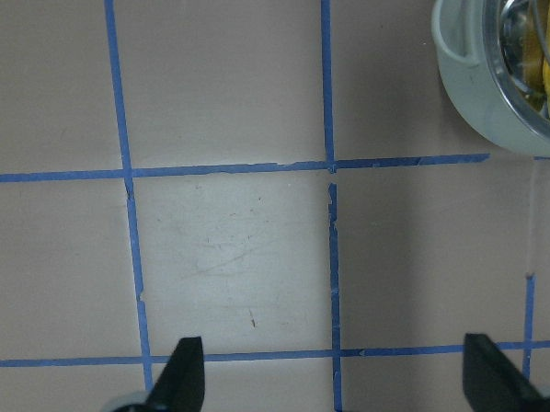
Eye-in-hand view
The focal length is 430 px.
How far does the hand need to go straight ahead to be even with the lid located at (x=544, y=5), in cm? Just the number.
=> 28.1
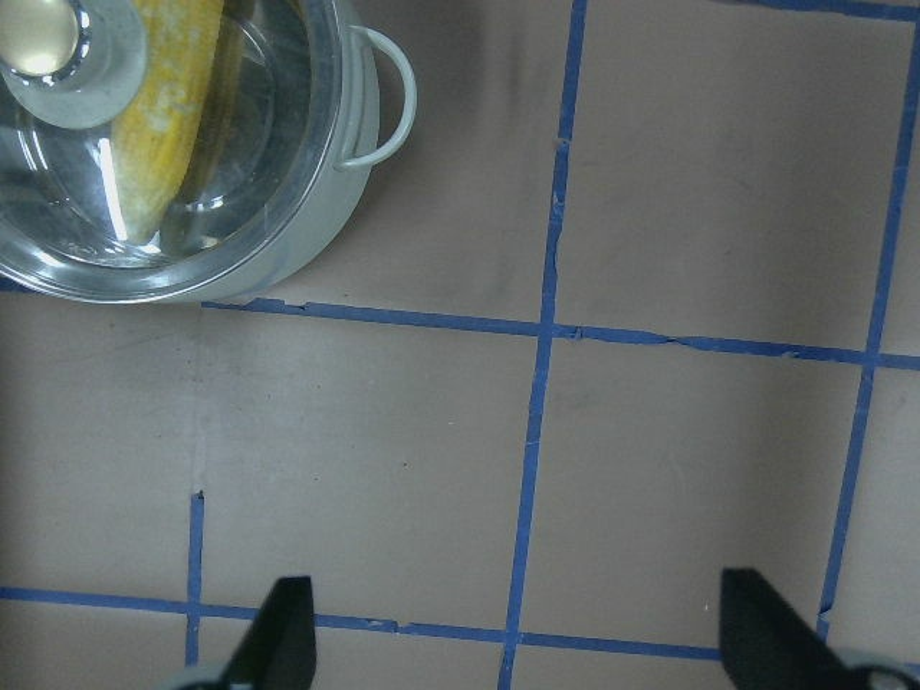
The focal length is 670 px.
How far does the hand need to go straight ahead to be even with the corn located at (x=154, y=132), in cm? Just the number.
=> 23.5
